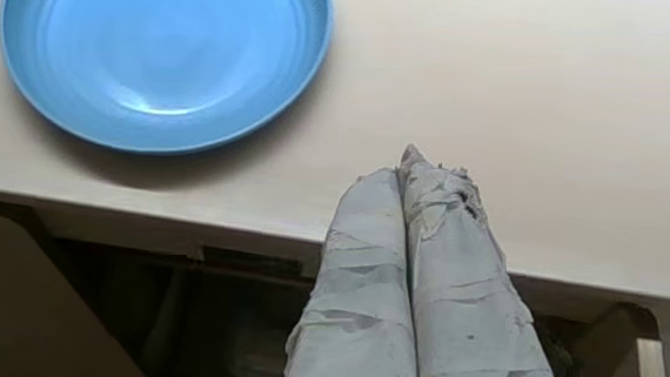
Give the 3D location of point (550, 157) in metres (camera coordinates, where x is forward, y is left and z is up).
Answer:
(0.472, -0.133, 0.018)

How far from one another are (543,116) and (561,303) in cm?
11.8

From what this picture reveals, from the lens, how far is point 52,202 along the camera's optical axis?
441mm

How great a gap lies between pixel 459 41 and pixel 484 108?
0.052m

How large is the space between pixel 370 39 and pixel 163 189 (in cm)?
16.6

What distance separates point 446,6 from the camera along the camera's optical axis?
516 mm

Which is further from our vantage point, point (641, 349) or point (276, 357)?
point (276, 357)

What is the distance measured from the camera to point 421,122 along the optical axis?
1.562 feet

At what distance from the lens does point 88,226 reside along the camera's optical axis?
464 millimetres

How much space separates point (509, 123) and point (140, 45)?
0.238 metres

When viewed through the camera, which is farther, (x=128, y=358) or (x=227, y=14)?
(x=128, y=358)

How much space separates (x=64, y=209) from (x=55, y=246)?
0.355 ft

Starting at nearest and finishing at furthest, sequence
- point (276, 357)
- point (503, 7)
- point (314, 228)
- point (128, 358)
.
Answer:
point (314, 228)
point (503, 7)
point (128, 358)
point (276, 357)

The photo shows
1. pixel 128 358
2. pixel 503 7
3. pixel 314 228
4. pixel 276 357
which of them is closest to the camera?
pixel 314 228

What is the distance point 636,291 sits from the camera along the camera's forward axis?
1.432 ft

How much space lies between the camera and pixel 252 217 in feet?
1.446

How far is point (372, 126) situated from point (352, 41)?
2.50 inches

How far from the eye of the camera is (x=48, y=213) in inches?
18.15

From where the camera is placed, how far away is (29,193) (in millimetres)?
439

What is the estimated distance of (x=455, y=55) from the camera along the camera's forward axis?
1.640ft

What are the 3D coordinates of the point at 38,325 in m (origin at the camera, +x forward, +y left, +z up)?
(0.746, 0.294, -0.136)

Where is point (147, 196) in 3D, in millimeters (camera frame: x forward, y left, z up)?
(442, 109, -5)
